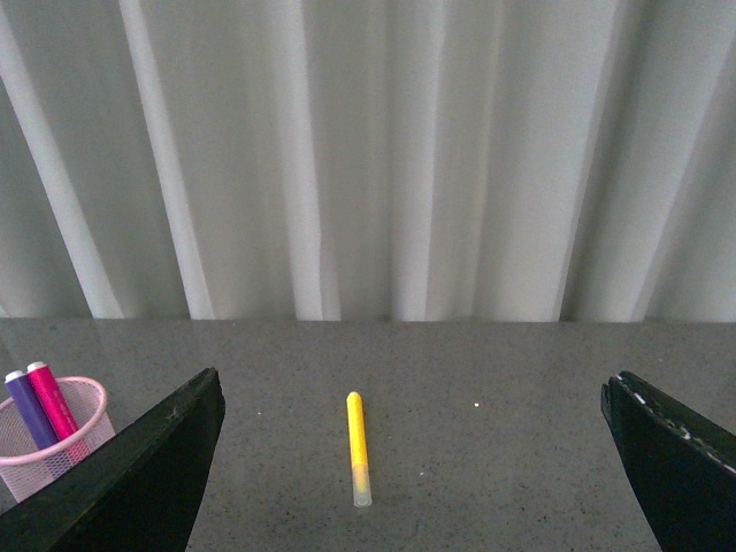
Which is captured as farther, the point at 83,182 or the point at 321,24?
the point at 83,182

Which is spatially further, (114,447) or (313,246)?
(313,246)

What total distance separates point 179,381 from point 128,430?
504 millimetres

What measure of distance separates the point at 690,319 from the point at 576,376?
0.842ft

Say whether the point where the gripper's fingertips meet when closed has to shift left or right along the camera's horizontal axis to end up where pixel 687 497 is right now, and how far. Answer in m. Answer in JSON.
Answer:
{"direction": "right", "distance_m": 0.046}

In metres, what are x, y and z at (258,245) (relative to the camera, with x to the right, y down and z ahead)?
(-0.157, -0.051, 0.653)

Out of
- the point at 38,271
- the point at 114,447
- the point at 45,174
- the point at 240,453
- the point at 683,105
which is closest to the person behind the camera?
the point at 114,447

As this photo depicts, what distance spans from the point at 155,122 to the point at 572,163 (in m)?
0.480

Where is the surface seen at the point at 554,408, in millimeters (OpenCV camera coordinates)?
(201, 137, 491)

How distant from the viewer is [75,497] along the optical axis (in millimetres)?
63

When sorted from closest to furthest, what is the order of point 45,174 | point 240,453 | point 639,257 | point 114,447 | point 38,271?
point 114,447, point 240,453, point 45,174, point 639,257, point 38,271

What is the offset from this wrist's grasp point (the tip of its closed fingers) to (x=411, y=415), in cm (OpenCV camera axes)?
(3.7, 11.9, 38.4)

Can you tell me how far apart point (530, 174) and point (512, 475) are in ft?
1.138

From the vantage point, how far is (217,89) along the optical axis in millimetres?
529

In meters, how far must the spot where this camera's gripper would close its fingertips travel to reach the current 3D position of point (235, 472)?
0.382

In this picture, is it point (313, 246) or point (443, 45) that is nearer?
point (443, 45)

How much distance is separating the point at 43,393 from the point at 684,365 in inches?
26.73

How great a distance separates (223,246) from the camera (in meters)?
0.624

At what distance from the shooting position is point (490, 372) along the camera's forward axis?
546 mm

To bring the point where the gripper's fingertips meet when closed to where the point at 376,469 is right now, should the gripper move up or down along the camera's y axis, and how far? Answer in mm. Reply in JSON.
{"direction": "down", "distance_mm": 153}

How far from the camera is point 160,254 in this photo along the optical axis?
676 millimetres

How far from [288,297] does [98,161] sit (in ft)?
0.992

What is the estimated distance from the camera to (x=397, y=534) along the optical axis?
0.371m

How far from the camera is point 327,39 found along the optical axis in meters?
0.484

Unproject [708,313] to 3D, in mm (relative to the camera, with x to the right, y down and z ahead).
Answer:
(480, 45, 639)

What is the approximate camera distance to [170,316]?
731mm

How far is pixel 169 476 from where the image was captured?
3.10 inches
